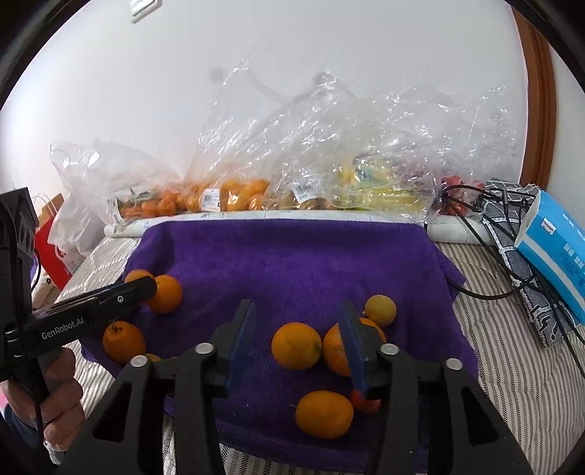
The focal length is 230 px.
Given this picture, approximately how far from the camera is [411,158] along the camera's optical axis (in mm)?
235

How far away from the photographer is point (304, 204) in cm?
27.9

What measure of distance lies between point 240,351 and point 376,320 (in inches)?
4.26

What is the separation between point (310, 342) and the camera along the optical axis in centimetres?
13.3

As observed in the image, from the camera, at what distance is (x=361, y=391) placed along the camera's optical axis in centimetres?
6.6

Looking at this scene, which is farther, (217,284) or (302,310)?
(217,284)

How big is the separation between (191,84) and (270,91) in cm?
18.0

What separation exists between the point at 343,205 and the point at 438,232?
0.389ft

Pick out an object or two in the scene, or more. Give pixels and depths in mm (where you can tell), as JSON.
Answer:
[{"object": "purple towel", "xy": [293, 263], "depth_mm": 233}, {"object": "small yellow-green fruit", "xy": [380, 311], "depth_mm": 154}, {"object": "orange", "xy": [296, 345], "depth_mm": 130}, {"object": "blue box", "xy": [552, 249]}]

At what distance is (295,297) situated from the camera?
0.653 feet

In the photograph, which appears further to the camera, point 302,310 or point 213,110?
point 213,110

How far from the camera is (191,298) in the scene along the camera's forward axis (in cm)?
21.2

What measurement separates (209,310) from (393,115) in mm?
332

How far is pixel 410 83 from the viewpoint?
0.858 feet

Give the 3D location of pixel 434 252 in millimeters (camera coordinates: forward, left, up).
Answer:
(174, -122, -3)

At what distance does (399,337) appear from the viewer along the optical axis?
0.147 metres

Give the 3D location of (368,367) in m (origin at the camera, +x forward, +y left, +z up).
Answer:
(0.070, -0.025, -0.042)
